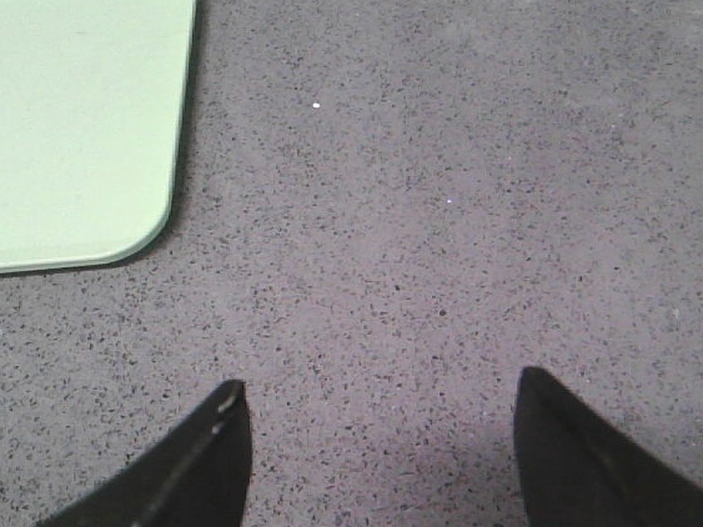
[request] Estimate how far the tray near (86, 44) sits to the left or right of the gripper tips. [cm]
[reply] Roughly 20.6 centimeters to the left for the tray near (86, 44).
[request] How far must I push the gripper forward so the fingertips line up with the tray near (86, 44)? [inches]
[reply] 13.8 inches forward.
